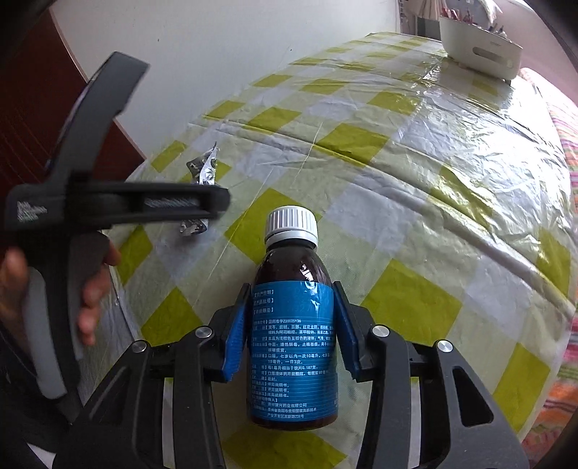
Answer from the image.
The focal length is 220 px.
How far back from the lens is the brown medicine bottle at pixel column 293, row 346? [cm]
7.8 cm or so.
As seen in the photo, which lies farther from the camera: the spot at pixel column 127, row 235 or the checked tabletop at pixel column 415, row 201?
The spot at pixel column 127, row 235 is more distant.
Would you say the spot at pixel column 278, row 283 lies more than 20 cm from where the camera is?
no
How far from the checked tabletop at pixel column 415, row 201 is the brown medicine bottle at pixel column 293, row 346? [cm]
Best guess: 12.8 cm.
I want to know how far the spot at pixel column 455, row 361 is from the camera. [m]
Maybe 0.051 m.
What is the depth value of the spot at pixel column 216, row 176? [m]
0.207 m, roughly.
